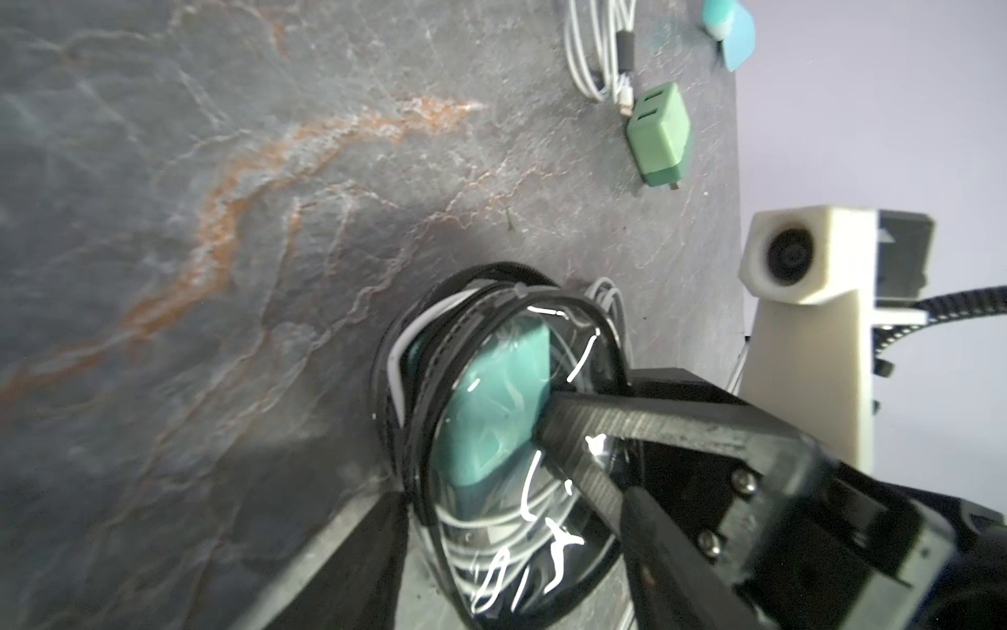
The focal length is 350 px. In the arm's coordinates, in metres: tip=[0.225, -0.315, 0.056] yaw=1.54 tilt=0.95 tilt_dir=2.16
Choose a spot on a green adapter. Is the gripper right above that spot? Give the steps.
Green adapter: pixel (659, 129)
Where the gripper would land: (421, 470)
Offset right in the picture ≈ 0.149 m
Offset up in the picture ≈ 0.157 m
Picture right, in the arm's axes = (cos(yaw), sin(yaw)) = (cos(1.54), sin(1.54)) = (0.031, 1.000)
Picture up, in the arm's axes = (-sin(yaw), cos(yaw)) = (-1.000, 0.031)
Move = offset right · picture right + offset up · picture up = 0.149 · (0.031, 1.000) + 0.157 · (-1.000, 0.031) = (-0.152, 0.154) m
New position = tip + move = (0.225, -0.315) + (-0.152, 0.154) = (0.073, -0.161) m
Length of the move = √((-0.152)² + 0.154²) = 0.216 m
Lined up (within 0.02 m)? 0.216 ≥ 0.02, so no
